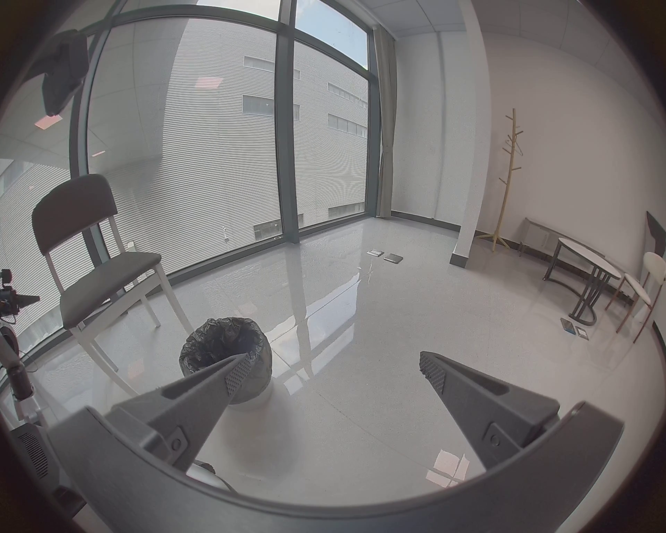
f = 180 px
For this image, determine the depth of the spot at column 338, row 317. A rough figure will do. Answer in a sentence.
Judging by eye, the spot at column 338, row 317 is 840 mm from the camera.
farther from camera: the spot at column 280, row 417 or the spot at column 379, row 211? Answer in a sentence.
Of the spot at column 280, row 417 and the spot at column 379, row 211, the more remote from the camera is the spot at column 379, row 211.
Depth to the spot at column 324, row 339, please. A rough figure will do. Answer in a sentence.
The camera's distance to the spot at column 324, row 339 comes out to 728 mm.
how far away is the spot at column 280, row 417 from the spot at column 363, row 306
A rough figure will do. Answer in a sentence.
distance from the spot at column 363, row 306 to the spot at column 280, row 417 is roughly 623 mm
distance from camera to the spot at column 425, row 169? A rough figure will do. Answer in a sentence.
The spot at column 425, row 169 lies at roughly 2138 mm from the camera.
